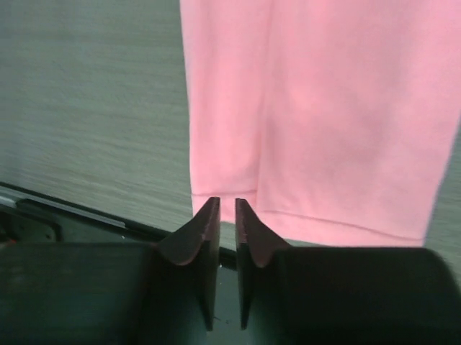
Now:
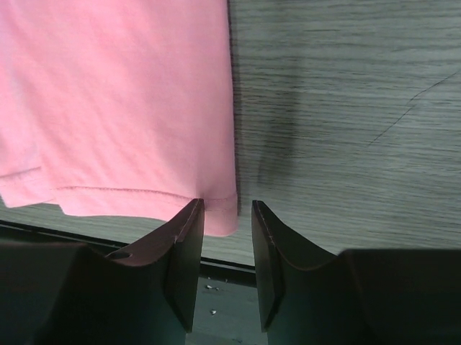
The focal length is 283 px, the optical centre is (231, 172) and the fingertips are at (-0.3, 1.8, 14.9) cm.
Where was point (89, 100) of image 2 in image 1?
[321, 148]
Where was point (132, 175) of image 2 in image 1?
[336, 209]
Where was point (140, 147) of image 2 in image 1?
[354, 190]
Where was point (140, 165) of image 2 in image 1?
[348, 203]
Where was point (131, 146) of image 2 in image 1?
[345, 187]
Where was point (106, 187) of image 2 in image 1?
[305, 216]
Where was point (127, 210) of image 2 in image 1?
[313, 236]
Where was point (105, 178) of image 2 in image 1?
[308, 208]
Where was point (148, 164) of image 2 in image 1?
[355, 203]
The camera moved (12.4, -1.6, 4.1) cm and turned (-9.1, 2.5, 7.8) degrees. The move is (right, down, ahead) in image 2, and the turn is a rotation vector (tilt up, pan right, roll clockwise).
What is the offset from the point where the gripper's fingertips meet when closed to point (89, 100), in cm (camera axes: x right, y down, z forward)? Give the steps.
In image 1: (321, 148)
Lens distortion: small
Without the rotation = (321, 148) rotated by (9.1, -2.5, -7.8) degrees = (303, 91)
Shift in x = 303 − 89 = 214 px
Pixels from centre = 303 − 231 = 72 px
Depth = (focal length × move right − pixels from centre × move ahead) / shift = (283 × 12.4 − 72 × 4.1) / 214 = (3509.2 − 295.2) / 214 = 3214 / 214 = 15.0 cm
Right of the camera = (x − centre x) × depth / focal length = (89 − 231) × 15.0 / 283 = -7.5 cm
Down from the camera = (y − centre y) × depth / focal length = (100 − 172) × 15.0 / 283 = -3.8 cm
From the fingertips = (right, down, depth) − fingertips = (-7.5, -3.8, 15.0) − (-0.3, 1.8, 14.9) = (-7.2, -5.6, 0.1) cm
Would the fingertips close on that exact spot? no
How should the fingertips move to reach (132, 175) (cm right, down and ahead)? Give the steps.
In image 1: (336, 209)
Lens distortion: small
Without the rotation = (336, 209) rotated by (9.1, -2.5, -7.8) degrees = (323, 150)
Shift in x = 323 − 132 = 191 px
Pixels from centre = 323 − 231 = 92 px
Depth = (focal length × move right − pixels from centre × move ahead) / shift = (283 × 12.4 − 92 × 4.1) / 191 = (3509.2 − 377.2) / 191 = 3132 / 191 = 16.4 cm
Right of the camera = (x − centre x) × depth / focal length = (132 − 231) × 16.4 / 283 = -5.7 cm
Down from the camera = (y − centre y) × depth / focal length = (175 − 172) × 16.4 / 283 = 0.2 cm
From the fingertips = (right, down, depth) − fingertips = (-5.7, 0.2, 16.4) − (-0.3, 1.8, 14.9) = (-5.4, -1.6, 1.5) cm
Would the fingertips close on that exact spot? no
